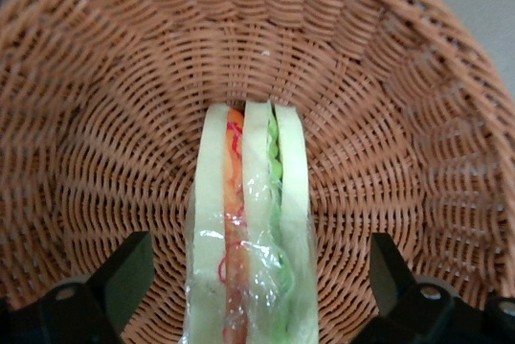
Need the vertical delta between the gripper's pointing axis and the sandwich @ x=251, y=220 in tool coordinates.
Up 7 millimeters
How far do the fingertips need to slide left or right to match up with the sandwich @ x=251, y=220?
Left 6 millimeters
how far away is the sandwich @ x=251, y=220 from the camera in this shot
A. 81 millimeters
B. 165 millimeters
B. 165 millimeters
